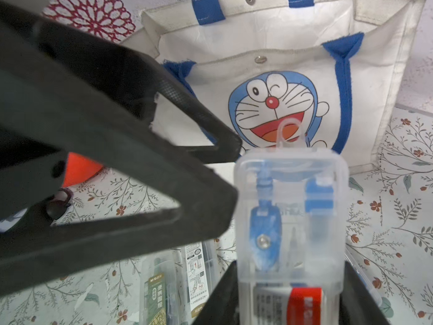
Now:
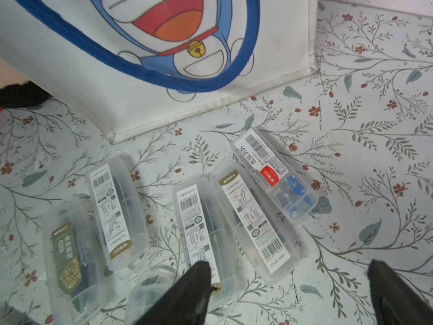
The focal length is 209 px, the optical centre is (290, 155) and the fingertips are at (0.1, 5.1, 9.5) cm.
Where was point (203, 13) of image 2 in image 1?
[300, 126]
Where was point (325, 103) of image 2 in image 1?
[386, 200]
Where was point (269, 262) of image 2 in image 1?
out of view
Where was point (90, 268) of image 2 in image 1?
[173, 321]
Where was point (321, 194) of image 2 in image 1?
[383, 295]
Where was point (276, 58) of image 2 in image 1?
[345, 155]
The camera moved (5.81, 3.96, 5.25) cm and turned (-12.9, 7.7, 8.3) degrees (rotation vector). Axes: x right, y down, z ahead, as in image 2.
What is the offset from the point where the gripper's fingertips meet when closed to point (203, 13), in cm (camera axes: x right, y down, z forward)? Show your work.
In image 1: (300, 126)
Lens distortion: small, but non-square pixels can throw off triangulation
Depth by eye ≈ 21.6 cm
Right of the camera ≈ -9.0 cm
Down from the camera ≈ -13.7 cm
Offset = (right, down, depth) − fingertips = (-9.0, -13.7, 21.6) − (0.1, 5.1, 9.5) = (-9.1, -18.8, 12.1) cm
Would the fingertips close on that exact spot? no
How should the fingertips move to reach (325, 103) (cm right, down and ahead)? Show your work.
In image 1: (386, 200)
Lens distortion: small, but non-square pixels can throw off triangulation
Depth by eye ≈ 30.2 cm
Right of the camera ≈ 5.2 cm
Down from the camera ≈ -7.0 cm
Offset = (right, down, depth) − fingertips = (5.2, -7.0, 30.2) − (0.1, 5.1, 9.5) = (5.1, -12.1, 20.7) cm
Would the fingertips close on that exact spot? no
